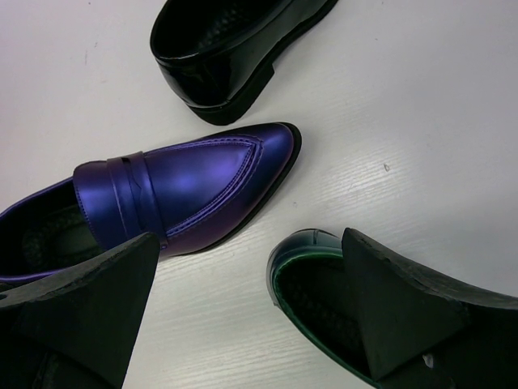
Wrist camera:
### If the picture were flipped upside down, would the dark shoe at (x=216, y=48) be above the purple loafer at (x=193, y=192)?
no

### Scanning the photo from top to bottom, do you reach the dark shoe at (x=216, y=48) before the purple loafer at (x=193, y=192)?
yes

